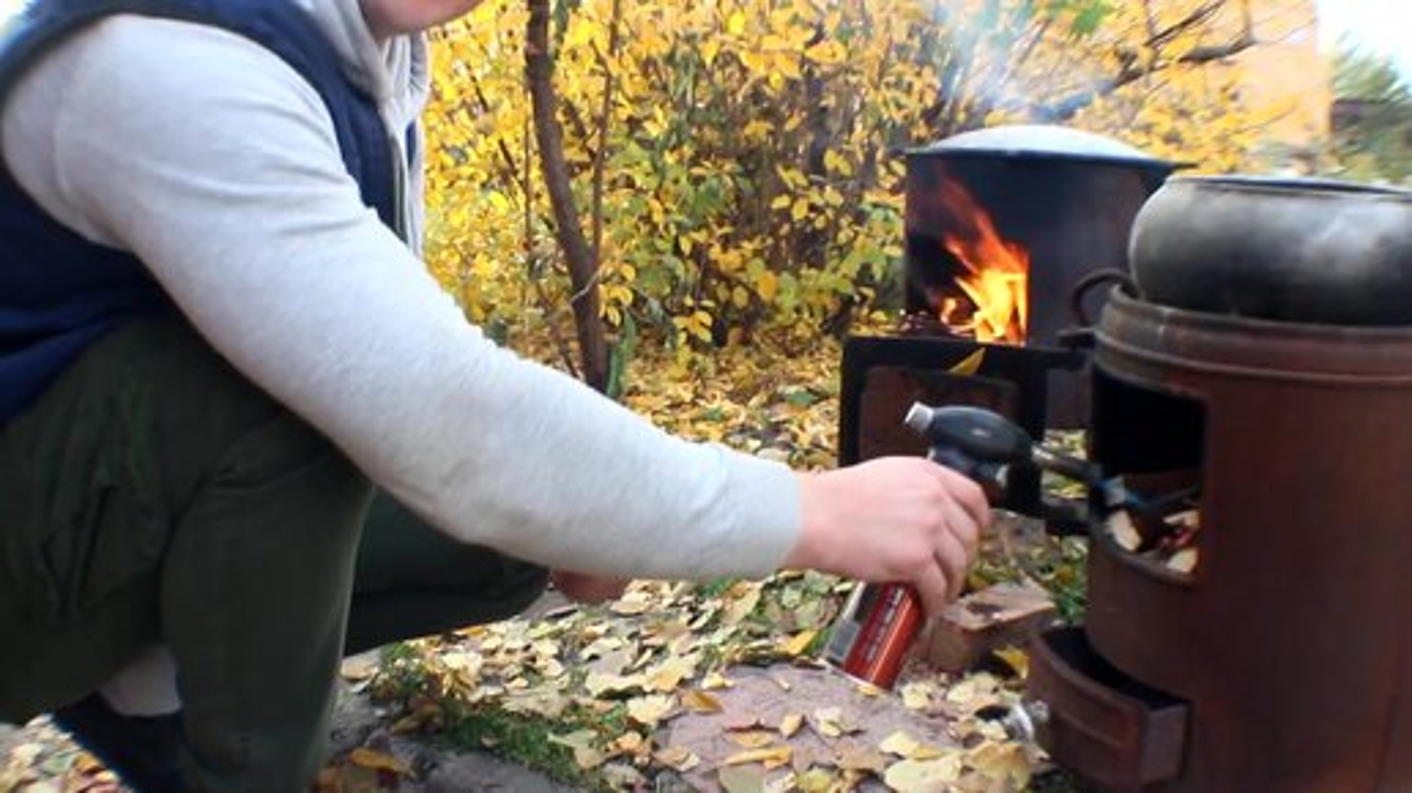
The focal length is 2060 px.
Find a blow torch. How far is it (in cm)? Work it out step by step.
Position in the image: (978, 460)
Edges: (841, 671), (1013, 425)
Size in the image = sqrt((1013 - 841)**2 + (671 - 425)**2) = 300 px
Real size ~ 23.9 cm
Distance from the camera = focal length * real size / size in the image = 2060 * 23.9 / 300 = 164.1 cm
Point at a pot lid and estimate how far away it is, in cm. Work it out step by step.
Position in the image: (1041, 146)
Edges: (912, 149), (1180, 165)
Size in the image = sqrt((1180 - 912)**2 + (165 - 149)**2) = 268 px
Real size ~ 37.3 cm
Distance from the camera = focal length * real size / size in the image = 2060 * 37.3 / 268 = 286.7 cm
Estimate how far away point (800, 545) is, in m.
1.433
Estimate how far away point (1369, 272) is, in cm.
172.9
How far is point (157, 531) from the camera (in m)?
1.480
